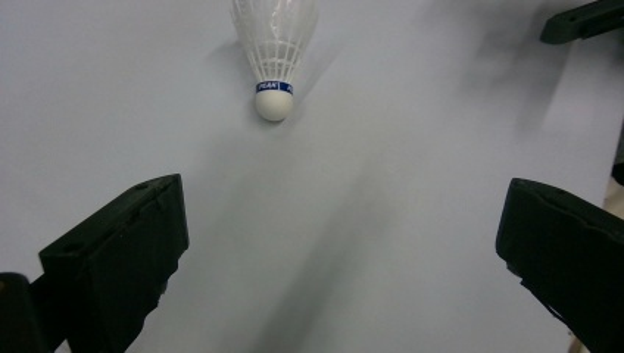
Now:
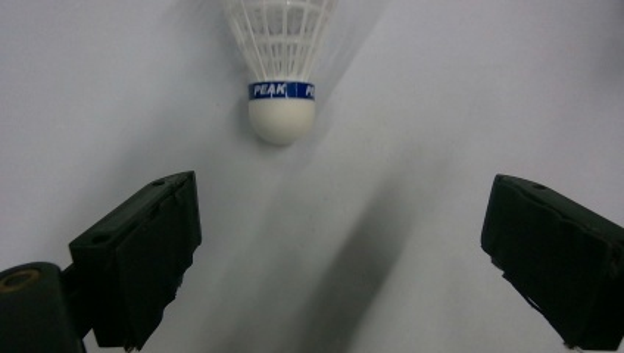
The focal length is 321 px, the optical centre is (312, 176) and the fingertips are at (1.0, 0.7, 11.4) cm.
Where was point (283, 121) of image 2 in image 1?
[276, 103]
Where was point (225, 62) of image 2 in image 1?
[242, 81]
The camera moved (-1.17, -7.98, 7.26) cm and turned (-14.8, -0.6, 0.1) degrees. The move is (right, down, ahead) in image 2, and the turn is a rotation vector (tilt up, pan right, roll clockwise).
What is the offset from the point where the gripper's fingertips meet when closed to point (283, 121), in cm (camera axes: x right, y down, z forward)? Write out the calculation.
In image 1: (276, 103)
Lens distortion: small
With the camera's turn undone = (276, 103) rotated by (14.8, 0.6, -0.1) degrees = (276, 8)
Shift in y = 8 − 121 = -113 px
Pixels from centre = 8 − 176 = -168 px
Depth = (focal length × move down − pixels from centre × move ahead) ÷ shift = (321 × (-7.98) − (-168) × 7.26) ÷ (-113) = (-2561.58 − (-1219.68)) ÷ (-113) = -1341.9 ÷ (-113) = 11.9 cm
Right of the camera = (x − centre x) × depth ÷ focal length = (283 − 312) × 11.9 ÷ 321 = -1.1 cm
Down from the camera = (y − centre y) × depth ÷ focal length = (121 − 176) × 11.9 ÷ 321 = -2.0 cm
Offset = (right, down, depth) − fingertips = (-1.1, -2.0, 11.9) − (1.0, 0.7, 11.4) = (-2.1, -2.7, 0.5) cm
Would closing now pinch that exact spot? no
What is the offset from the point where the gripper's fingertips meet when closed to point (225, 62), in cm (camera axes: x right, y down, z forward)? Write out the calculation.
In image 1: (242, 81)
Lens distortion: small
With the camera's turn undone = (242, 81) rotated by (14.8, 0.6, -0.1) degrees = (237, -19)
Shift in y = -19 − 62 = -81 px
Pixels from centre = -19 − 176 = -195 px
Depth = (focal length × move down − pixels from centre × move ahead) ÷ shift = (321 × (-7.98) − (-195) × 7.26) ÷ (-81) = (-2561.58 − (-1415.7)) ÷ (-81) = -1145.88 ÷ (-81) = 14.1 cm
Right of the camera = (x − centre x) × depth ÷ focal length = (225 − 312) × 14.1 ÷ 321 = -3.8 cm
Down from the camera = (y − centre y) × depth ÷ focal length = (62 − 176) × 14.1 ÷ 321 = -5.0 cm
Offset = (right, down, depth) − fingertips = (-3.8, -5.0, 14.1) − (1.0, 0.7, 11.4) = (-4.8, -5.7, 2.7) cm
Would closing now pinch that exact spot? no
